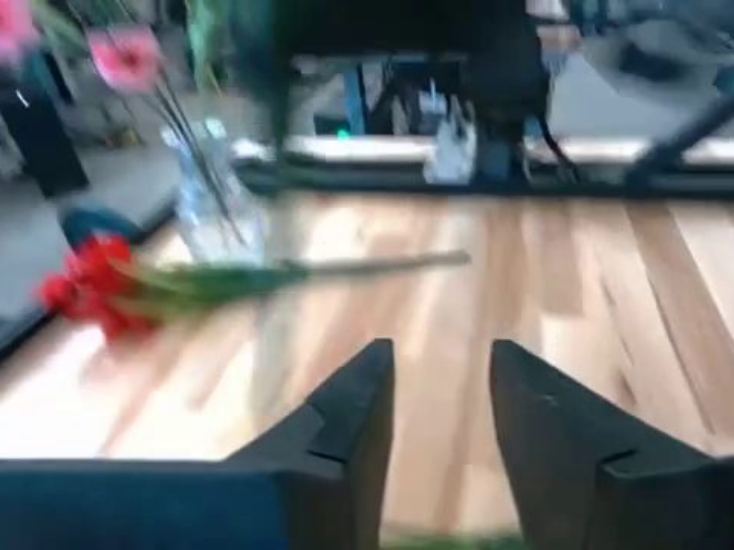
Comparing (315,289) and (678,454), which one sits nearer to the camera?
(678,454)

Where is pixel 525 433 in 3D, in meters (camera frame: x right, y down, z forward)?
(0.027, 0.027, 0.081)

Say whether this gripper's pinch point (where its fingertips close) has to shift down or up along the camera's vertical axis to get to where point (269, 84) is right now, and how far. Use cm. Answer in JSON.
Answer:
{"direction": "up", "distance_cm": 6.1}

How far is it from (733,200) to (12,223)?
3.337m

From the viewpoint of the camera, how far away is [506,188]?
547 mm

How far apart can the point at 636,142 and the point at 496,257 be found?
321 mm

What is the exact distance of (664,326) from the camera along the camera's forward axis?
35.3 cm

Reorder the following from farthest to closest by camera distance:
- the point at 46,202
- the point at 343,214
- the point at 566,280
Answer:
the point at 46,202, the point at 343,214, the point at 566,280

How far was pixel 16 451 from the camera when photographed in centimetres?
33.2

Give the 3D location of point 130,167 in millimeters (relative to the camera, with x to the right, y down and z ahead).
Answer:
(-1561, -715, 3399)

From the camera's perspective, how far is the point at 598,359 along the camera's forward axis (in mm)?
334

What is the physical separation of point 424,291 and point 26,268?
2600 mm

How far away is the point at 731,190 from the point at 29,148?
3486 millimetres

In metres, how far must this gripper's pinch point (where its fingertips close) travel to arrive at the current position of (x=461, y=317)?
0.289

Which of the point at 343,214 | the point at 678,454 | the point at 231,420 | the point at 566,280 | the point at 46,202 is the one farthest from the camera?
the point at 46,202

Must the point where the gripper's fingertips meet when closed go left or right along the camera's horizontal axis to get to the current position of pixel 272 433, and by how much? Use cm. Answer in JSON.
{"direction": "left", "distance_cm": 3.0}

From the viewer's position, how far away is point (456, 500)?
264mm

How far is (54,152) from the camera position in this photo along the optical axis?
10.016ft

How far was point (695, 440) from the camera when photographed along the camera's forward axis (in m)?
0.273

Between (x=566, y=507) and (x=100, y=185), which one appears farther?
(x=100, y=185)

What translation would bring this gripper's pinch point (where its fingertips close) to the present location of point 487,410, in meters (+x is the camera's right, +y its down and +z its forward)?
(0.059, 0.067, 0.203)

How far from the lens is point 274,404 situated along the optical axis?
338 millimetres

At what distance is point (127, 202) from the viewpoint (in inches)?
115.50

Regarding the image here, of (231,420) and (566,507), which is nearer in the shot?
(566,507)

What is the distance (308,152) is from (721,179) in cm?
50.1

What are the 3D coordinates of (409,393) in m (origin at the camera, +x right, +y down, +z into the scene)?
(0.029, 0.080, 0.332)

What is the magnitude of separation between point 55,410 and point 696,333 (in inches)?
18.13
